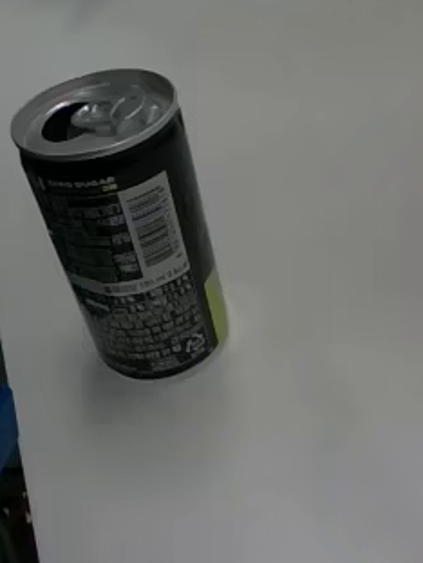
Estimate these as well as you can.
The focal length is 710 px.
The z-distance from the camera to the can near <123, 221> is 217 mm.
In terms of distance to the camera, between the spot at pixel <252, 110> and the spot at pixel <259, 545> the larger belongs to the spot at pixel <252, 110>.
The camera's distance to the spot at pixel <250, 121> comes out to 392 mm.
